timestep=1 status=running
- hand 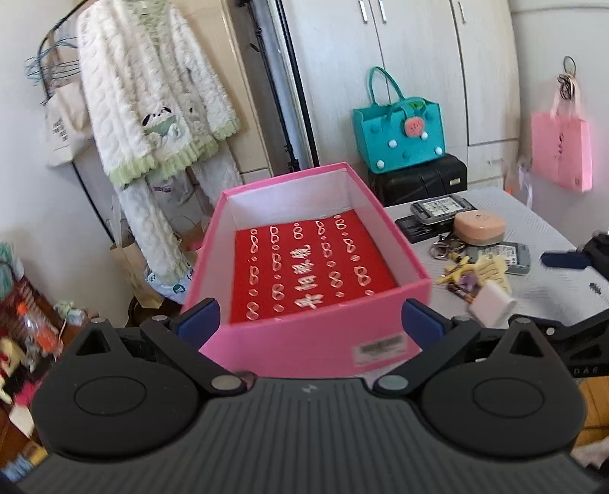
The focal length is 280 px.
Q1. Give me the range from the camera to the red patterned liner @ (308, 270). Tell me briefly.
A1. 373 mm from the camera.

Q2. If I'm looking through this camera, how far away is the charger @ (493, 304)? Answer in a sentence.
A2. The camera is 246 mm from the charger @ (493, 304).

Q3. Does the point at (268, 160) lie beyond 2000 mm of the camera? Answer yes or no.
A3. No.

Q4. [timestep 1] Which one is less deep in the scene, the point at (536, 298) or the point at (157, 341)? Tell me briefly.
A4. Should be the point at (157, 341).

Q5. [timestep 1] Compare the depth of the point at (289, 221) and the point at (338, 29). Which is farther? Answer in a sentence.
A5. The point at (338, 29) is deeper.

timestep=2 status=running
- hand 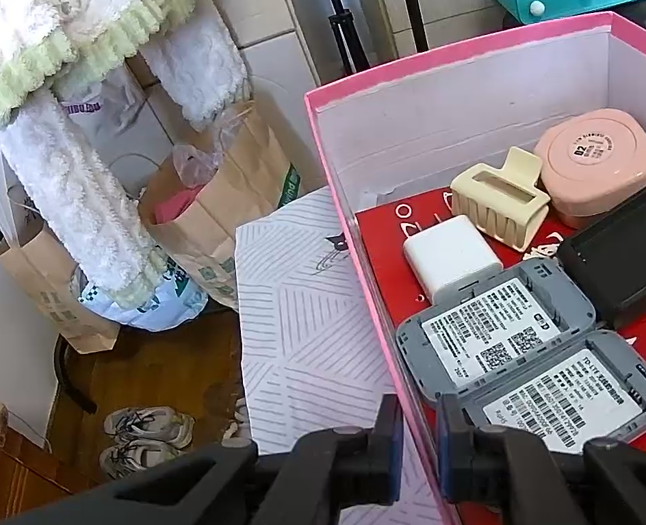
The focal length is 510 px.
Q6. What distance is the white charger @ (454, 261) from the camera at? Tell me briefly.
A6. Around 270 mm.

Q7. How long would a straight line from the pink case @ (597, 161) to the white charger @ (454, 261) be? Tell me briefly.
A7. 107 mm

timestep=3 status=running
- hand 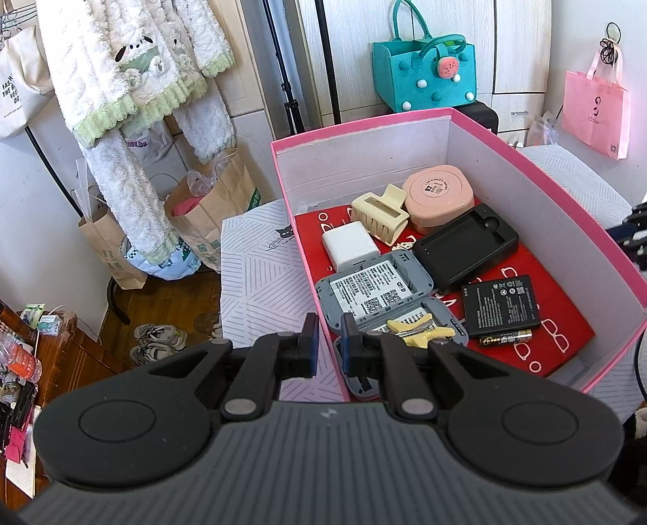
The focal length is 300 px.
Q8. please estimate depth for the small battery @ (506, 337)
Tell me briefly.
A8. Around 193 mm.

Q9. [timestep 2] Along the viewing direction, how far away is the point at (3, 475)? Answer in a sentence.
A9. The point at (3, 475) sits about 575 mm away.

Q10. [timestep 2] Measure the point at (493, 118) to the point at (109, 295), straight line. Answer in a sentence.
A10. It comes to 598 mm.

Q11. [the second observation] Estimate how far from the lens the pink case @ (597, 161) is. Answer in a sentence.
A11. It's about 264 mm away.

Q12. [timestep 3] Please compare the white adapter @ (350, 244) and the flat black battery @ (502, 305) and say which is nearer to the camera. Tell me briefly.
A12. The flat black battery, I think.

